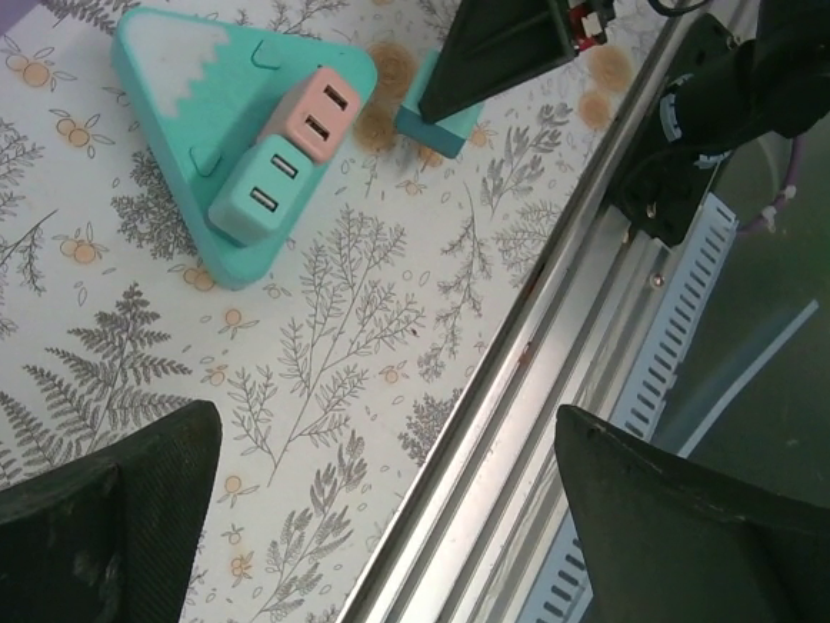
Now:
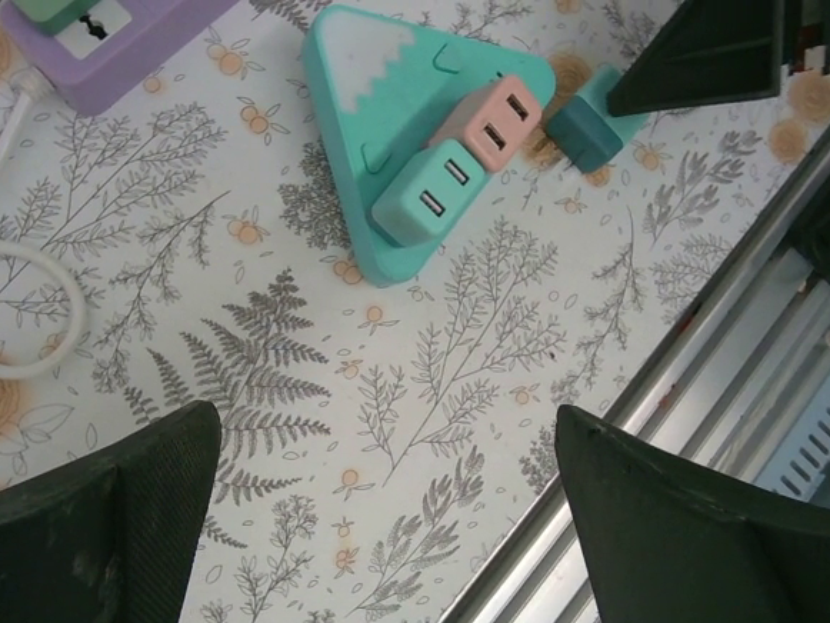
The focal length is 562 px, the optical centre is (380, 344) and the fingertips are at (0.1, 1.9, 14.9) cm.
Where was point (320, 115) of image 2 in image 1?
[142, 121]
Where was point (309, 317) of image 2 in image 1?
[165, 330]
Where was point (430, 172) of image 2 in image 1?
[257, 168]
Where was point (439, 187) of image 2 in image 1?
[268, 183]
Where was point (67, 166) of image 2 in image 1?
out of view
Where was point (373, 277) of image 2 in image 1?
[225, 281]
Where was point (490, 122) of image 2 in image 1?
[311, 114]
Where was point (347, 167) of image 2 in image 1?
[177, 172]
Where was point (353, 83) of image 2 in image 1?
[170, 86]
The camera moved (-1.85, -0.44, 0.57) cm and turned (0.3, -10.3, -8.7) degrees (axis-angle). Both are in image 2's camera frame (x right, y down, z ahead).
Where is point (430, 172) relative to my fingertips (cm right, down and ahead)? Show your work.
In image 1: (257, 168)
Lens distortion: small
Corrected for the turn = (257, 168) rotated by (-0.3, 10.3, 8.7) degrees = (387, 166)
Shift in x = 387 − 430 = -43 px
Pixels from centre = 387 − 380 = 7 px
Depth = (focal length × move right − pixels from centre × move ahead) ÷ shift = (562 × (-1.85) − 7 × 0.57) ÷ (-43) = (-1039.7 − 3.99) ÷ (-43) = -1043.69 ÷ (-43) = 24.3 cm
Right of the camera = (x − centre x) × depth ÷ focal length = (430 − 380) × 24.3 ÷ 562 = 2.2 cm
Down from the camera = (y − centre y) × depth ÷ focal length = (172 − 344) × 24.3 ÷ 562 = -7.4 cm
Offset = (right, down, depth) − fingertips = (2.2, -7.4, 24.3) − (0.1, 1.9, 14.9) = (2.1, -9.3, 9.4) cm
Would the fingertips close on that exact spot? no
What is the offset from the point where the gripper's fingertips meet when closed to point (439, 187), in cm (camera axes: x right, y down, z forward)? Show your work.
In image 1: (268, 183)
Lens distortion: small
Corrected for the turn = (268, 183) rotated by (-0.3, 10.3, 8.7) degrees = (395, 181)
Shift in x = 395 − 439 = -44 px
Pixels from centre = 395 − 380 = 15 px
Depth = (focal length × move right − pixels from centre × move ahead) ÷ shift = (562 × (-1.85) − 15 × 0.57) ÷ (-44) = (-1039.7 − 8.55) ÷ (-44) = -1048.25 ÷ (-44) = 23.8 cm
Right of the camera = (x − centre x) × depth ÷ focal length = (439 − 380) × 23.8 ÷ 562 = 2.5 cm
Down from the camera = (y − centre y) × depth ÷ focal length = (187 − 344) × 23.8 ÷ 562 = -6.6 cm
Offset = (right, down, depth) − fingertips = (2.5, -6.6, 23.8) − (0.1, 1.9, 14.9) = (2.4, -8.5, 8.9) cm
Would the fingertips close on that exact spot? no
